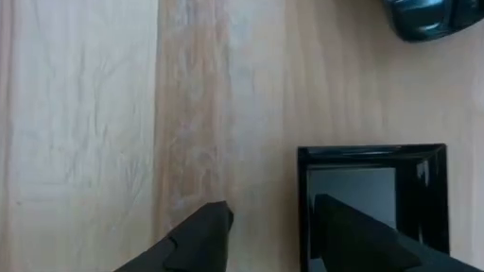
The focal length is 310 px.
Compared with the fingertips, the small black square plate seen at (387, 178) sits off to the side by 1.7 in to the right.
